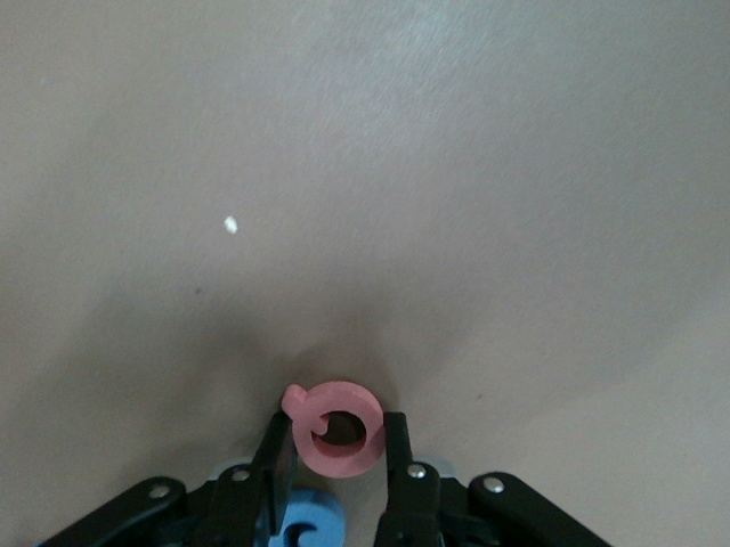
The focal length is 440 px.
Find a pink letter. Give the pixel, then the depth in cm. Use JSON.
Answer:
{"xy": [333, 426], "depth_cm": 15.7}

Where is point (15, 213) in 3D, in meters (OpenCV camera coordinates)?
(-0.114, -0.020, 0.142)

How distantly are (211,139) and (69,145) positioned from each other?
4.5cm

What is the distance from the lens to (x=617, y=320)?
15.8 centimetres

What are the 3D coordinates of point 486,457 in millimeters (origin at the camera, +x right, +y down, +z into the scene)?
(44, 68, 164)

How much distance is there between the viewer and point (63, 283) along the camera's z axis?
146 millimetres

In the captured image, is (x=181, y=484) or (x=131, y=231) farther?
(x=131, y=231)

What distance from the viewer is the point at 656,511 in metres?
0.171

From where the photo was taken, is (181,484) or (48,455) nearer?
(181,484)

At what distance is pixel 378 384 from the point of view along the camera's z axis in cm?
15.7

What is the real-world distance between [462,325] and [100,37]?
149mm

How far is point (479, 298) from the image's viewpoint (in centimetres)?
15.4

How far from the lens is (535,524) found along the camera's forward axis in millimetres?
93

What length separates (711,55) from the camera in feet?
0.476

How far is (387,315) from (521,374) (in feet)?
0.178

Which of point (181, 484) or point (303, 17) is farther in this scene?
point (303, 17)

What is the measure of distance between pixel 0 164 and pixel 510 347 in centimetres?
18.0

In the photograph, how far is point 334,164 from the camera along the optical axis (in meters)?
0.145

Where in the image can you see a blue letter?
[300,531]
